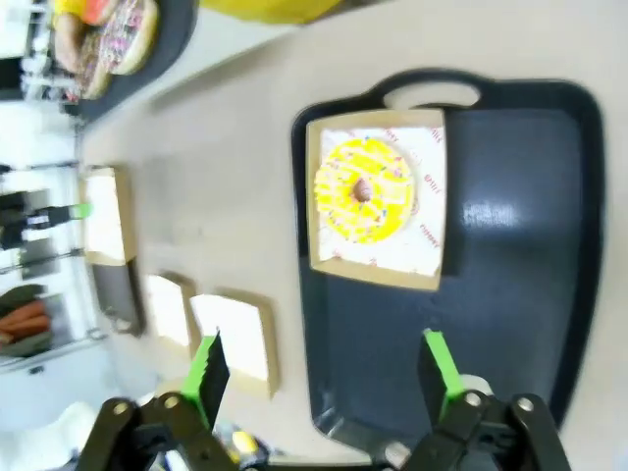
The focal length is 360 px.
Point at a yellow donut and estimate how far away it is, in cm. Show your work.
Pixel: (363, 182)
Opposite edges: (330, 155), (400, 226)
Apparent size = √((400 - 330)² + (226 - 155)²) = 100 px
Actual size ≈ 8.9 cm
Depth = focal length · actual size / apparent size = 360 · 8.9 / 100 = 32.0 cm
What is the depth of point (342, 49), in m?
0.326
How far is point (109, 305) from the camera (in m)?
0.871
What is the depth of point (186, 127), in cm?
50.3
